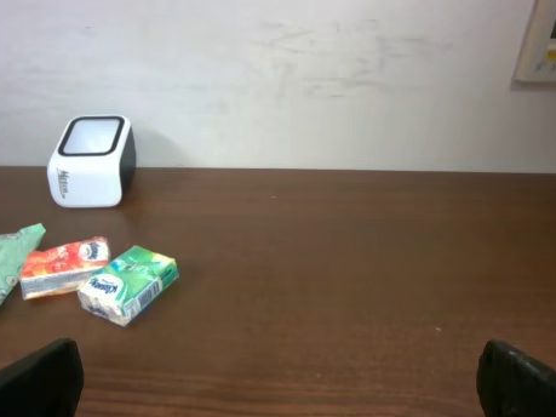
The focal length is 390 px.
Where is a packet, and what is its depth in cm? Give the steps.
Pixel: (118, 292)
Endpoints: (95, 313), (159, 254)
Span in pixels = sqrt((159 - 95)**2 + (313 - 254)**2) = 87 px
True span ~ 7.3 cm
Distance = focal length * true span / span in pixels = 390 * 7.3 / 87 = 32.7 cm
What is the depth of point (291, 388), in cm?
28.1
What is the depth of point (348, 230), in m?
0.468
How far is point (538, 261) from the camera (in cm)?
42.0
